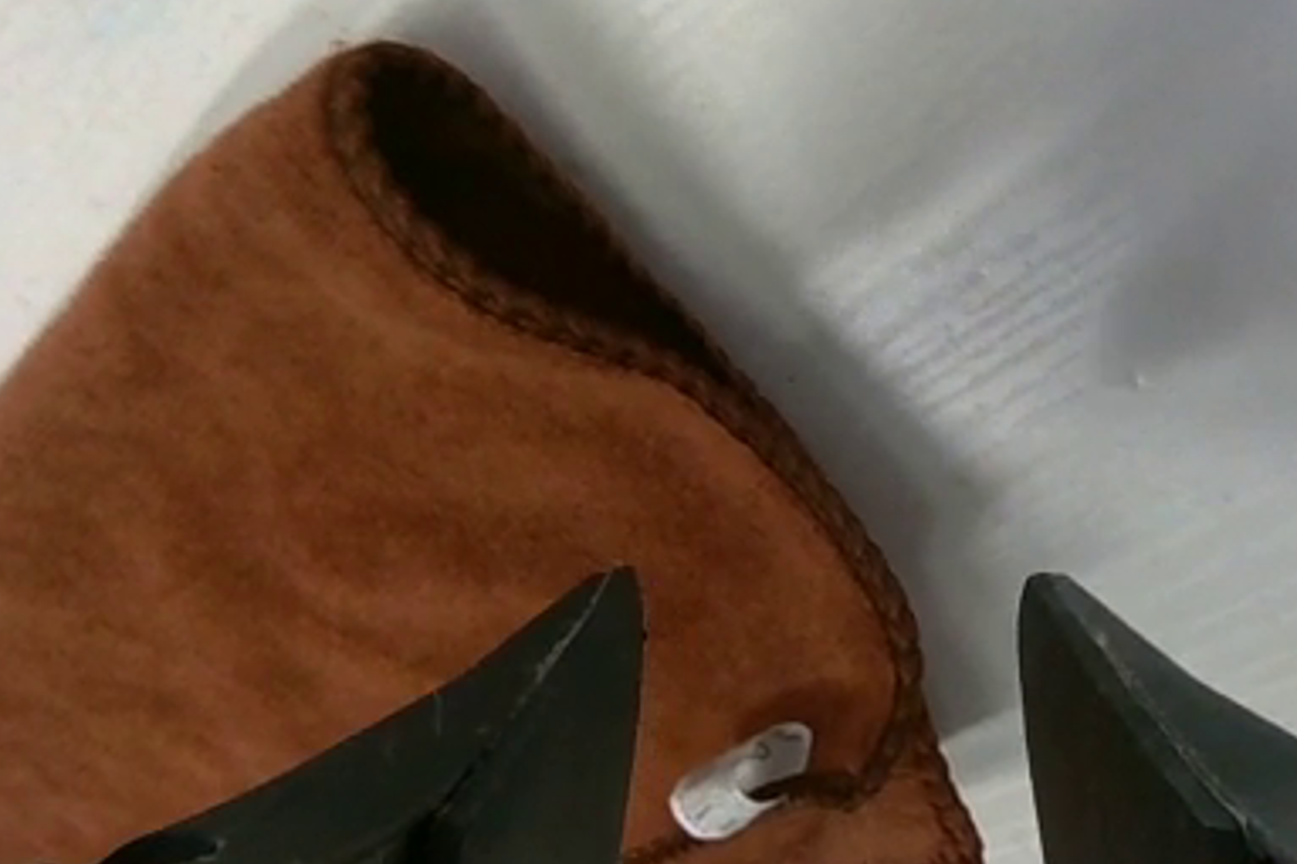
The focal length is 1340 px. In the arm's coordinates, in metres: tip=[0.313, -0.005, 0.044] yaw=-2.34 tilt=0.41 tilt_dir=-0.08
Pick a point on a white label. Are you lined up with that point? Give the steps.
White label: at (712, 804)
Where the gripper would land: (903, 438)
Gap right in the picture ~ -0.023 m
Gap up in the picture ~ -0.055 m
Picture right, in the arm's axes = (cos(yaw), sin(yaw)) = (cos(-2.34), sin(-2.34)) = (-0.696, -0.718)
Picture up, in the arm's axes = (-sin(yaw), cos(yaw)) = (0.718, -0.696)
Move = gap right * picture right + gap up * picture up = -0.023 * (-0.696, -0.718) + (-0.055) * (0.718, -0.696) = (-0.023, 0.055) m
Target = tip + move = (0.313, -0.005) + (-0.023, 0.055) = (0.290, 0.050) m
Distance to move = sqrt((-0.023)**2 + 0.055**2) = 0.060 m
Lined up (within 0.02 m)? 0.060 >= 0.02, so no
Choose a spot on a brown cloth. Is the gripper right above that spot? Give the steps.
Brown cloth: at (364, 398)
Where the gripper would land: (903, 438)
Gap right in the picture ~ -0.076 m
Gap up in the picture ~ 0.001 m
Picture right, in the arm's axes = (cos(yaw), sin(yaw)) = (cos(-2.34), sin(-2.34)) = (-0.696, -0.718)
Picture up, in the arm's axes = (-sin(yaw), cos(yaw)) = (0.718, -0.696)
Move = gap right * picture right + gap up * picture up = -0.076 * (-0.696, -0.718) + 0.001 * (0.718, -0.696) = (0.054, 0.054) m
Target = tip + move = (0.313, -0.005) + (0.054, 0.054) = (0.367, 0.049) m
Distance to move = sqrt(0.054**2 + 0.054**2) = 0.076 m
Lined up (within 0.02 m)? 0.076 >= 0.02, so no
